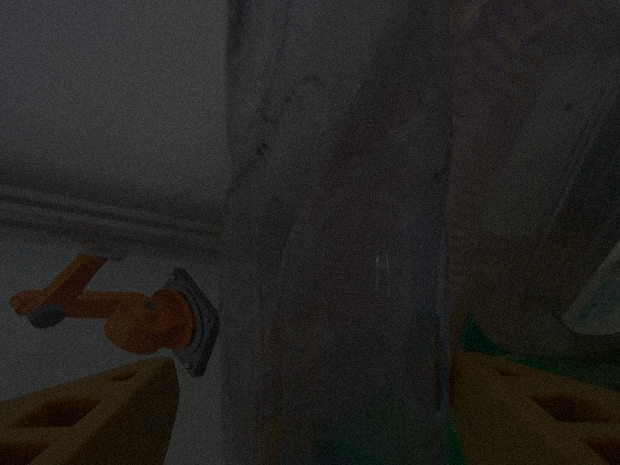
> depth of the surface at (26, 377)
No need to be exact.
11in.
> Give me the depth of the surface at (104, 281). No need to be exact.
14in.
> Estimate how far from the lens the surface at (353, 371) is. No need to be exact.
5in.
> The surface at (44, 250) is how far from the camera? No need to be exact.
14in.
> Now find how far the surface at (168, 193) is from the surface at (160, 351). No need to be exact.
8in.
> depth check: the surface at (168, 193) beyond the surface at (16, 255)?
Yes.
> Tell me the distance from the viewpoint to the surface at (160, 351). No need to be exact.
14in.
